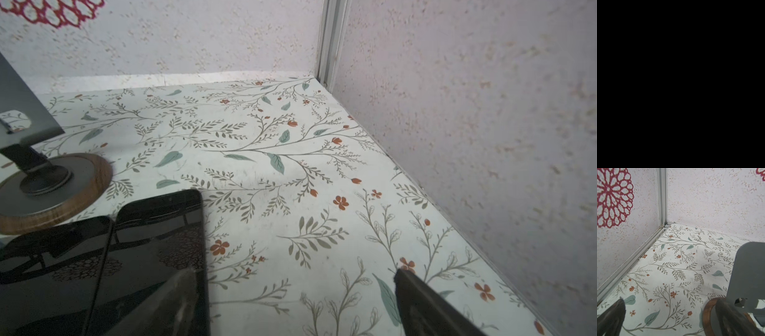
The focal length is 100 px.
From the end effector fingertips to the grey wood-based stand at pixel (761, 274) it is 0.107 m.
